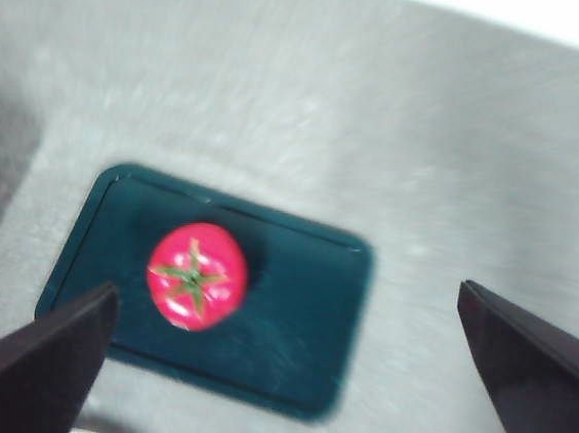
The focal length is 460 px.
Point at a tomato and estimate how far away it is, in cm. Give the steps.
Position in the image: (196, 266)
Edges: (154, 300), (241, 250)
Apparent size = √((241 − 154)² + (300 − 250)²) = 100 px
Physical size ≈ 7.3 cm
Depth = focal length × physical size / apparent size = 460 × 7.3 / 100 = 33.6 cm
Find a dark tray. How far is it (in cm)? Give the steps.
Position in the image: (276, 355)
Edges: (67, 242), (353, 335)
Apparent size = √((353 − 67)² + (335 − 242)²) = 301 px
Physical size ≈ 25.7 cm
Depth = focal length × physical size / apparent size = 460 × 25.7 / 301 = 39.3 cm
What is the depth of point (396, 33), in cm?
49.6
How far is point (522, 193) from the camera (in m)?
0.457
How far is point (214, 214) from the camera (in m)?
0.419
